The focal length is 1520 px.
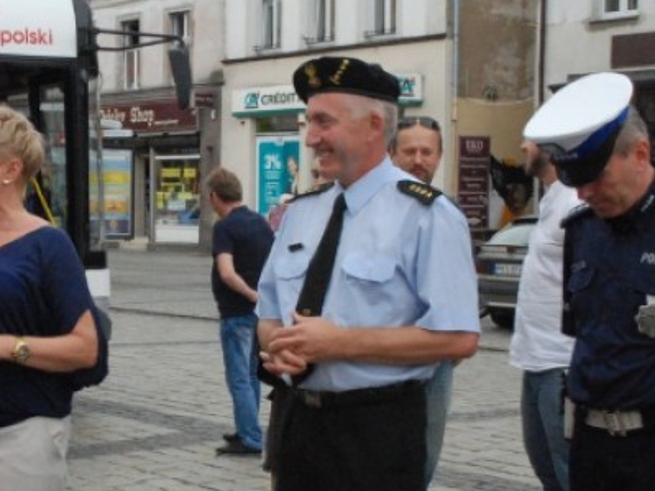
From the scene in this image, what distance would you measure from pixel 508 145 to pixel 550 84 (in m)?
2.88

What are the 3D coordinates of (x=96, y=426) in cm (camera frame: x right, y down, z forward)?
(-156, 122, 1013)

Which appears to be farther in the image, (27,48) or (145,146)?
(145,146)

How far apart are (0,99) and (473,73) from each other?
2273 centimetres

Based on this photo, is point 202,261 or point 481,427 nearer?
point 481,427

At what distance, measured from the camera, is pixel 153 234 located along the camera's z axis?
4066 centimetres

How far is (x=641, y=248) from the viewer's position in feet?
11.8

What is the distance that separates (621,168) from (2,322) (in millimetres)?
1643

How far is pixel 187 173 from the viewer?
130 feet

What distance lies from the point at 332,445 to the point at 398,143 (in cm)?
209

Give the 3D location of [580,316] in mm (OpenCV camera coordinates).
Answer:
(618, 174, 3788)

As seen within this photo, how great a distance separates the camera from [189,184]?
39664 millimetres

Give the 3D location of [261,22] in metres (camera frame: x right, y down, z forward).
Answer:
(-1.60, -5.42, 37.11)

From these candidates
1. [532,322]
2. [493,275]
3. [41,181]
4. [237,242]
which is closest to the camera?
[532,322]

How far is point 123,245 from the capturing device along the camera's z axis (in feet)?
136

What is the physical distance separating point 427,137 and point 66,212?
18.5 ft

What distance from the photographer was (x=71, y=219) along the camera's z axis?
10687 mm

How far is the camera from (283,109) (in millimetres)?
35761

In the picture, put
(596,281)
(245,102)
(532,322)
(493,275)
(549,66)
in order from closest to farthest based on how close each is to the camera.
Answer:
(596,281) → (532,322) → (493,275) → (549,66) → (245,102)

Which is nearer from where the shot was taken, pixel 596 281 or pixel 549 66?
pixel 596 281

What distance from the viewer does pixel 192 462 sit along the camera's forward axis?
29.0ft

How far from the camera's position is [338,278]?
3.72 meters

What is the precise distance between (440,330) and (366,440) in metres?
0.32
